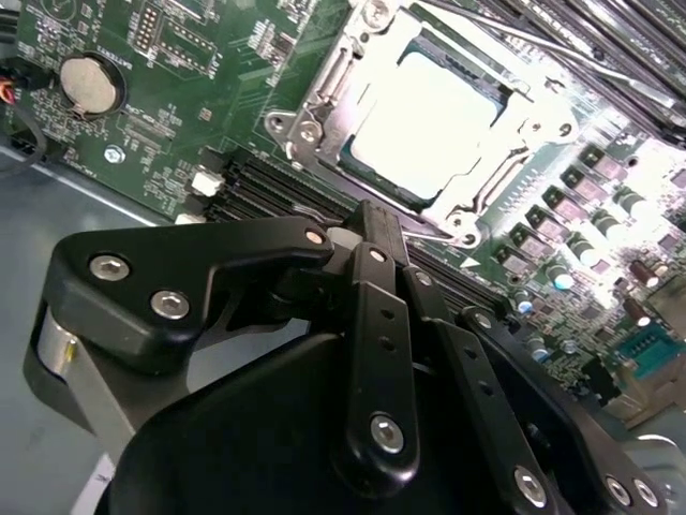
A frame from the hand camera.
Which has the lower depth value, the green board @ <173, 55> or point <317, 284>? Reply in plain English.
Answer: Looks like point <317, 284>.
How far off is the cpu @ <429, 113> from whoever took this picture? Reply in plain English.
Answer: 15.3cm.
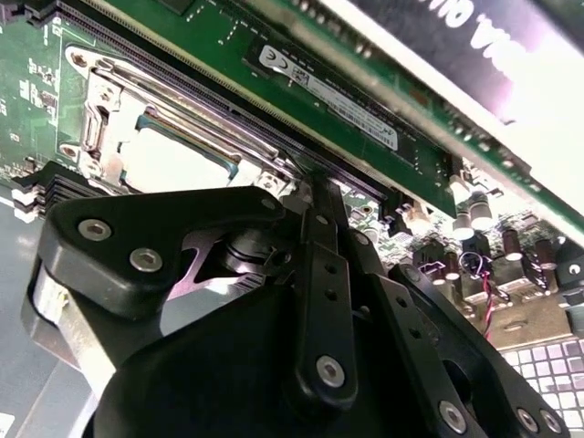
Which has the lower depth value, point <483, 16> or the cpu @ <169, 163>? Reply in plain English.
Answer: Looks like point <483, 16>.
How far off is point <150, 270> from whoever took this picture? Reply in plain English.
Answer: 7.4cm.
